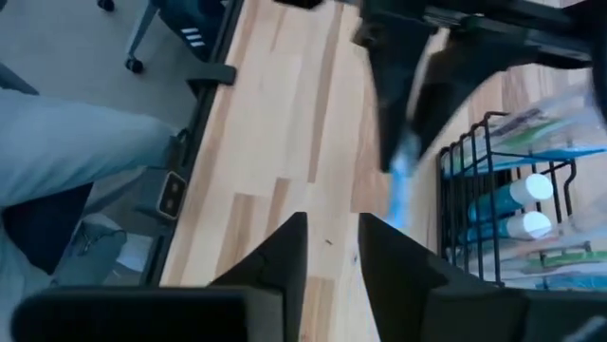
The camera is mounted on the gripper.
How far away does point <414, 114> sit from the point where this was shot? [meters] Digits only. 0.163
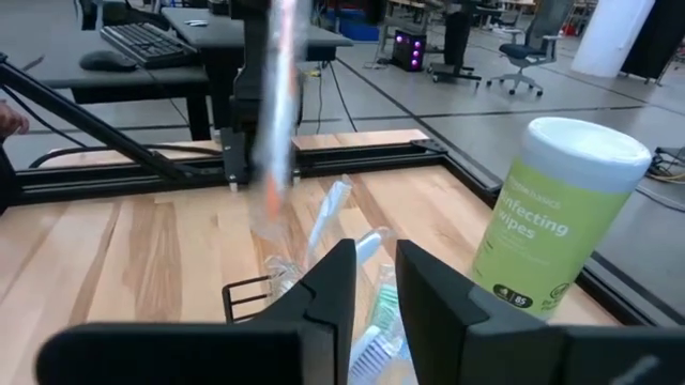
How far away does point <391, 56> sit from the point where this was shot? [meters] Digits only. 5.166
